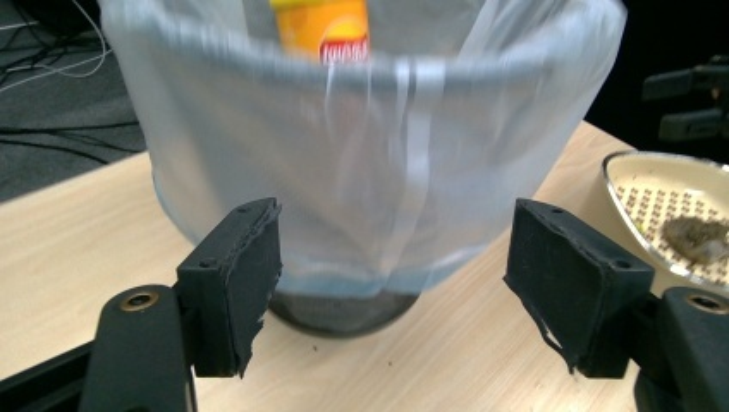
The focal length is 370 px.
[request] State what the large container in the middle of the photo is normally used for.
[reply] It is normally used for collecting rubbish to be thrown away.
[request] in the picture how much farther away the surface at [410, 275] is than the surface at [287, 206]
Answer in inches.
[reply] 1.4 inches
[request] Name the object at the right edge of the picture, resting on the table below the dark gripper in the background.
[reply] It is a cream-coloured strainer or colander with a dark, clumpy bit of waste in it.
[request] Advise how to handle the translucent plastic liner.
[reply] Grip it gently to avoid tearing it.
